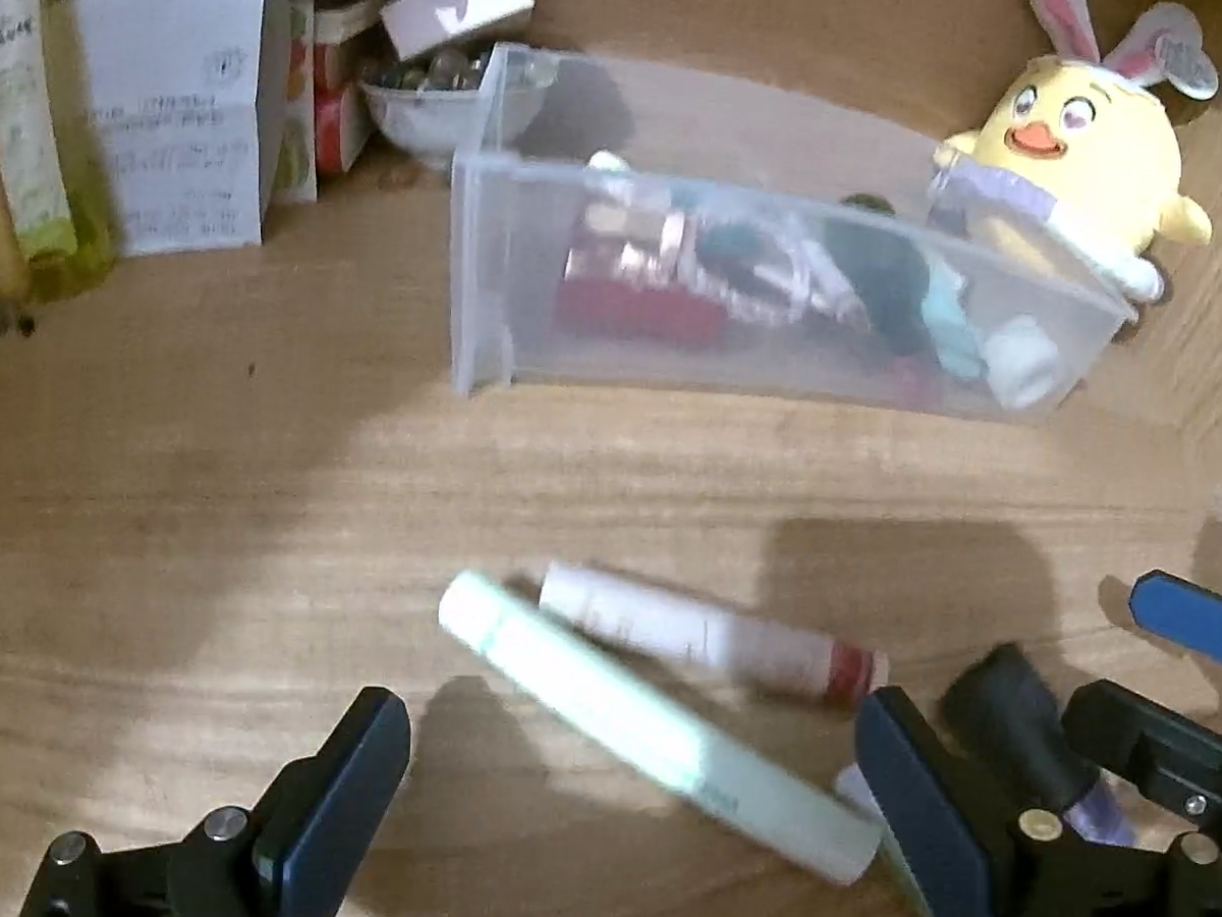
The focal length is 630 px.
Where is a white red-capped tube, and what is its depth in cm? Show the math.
Position in the image: (705, 633)
Edges: (705, 665), (721, 606)
Apparent size = √((721 − 705)² + (665 − 606)²) = 61 px
True size ≈ 1.4 cm
Distance = focal length × true size / apparent size = 630 × 1.4 / 61 = 14.5 cm
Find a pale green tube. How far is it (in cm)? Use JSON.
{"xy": [655, 735], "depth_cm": 12.0}
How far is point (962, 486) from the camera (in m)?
0.20
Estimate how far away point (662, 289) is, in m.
0.17
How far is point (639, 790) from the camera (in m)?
0.13
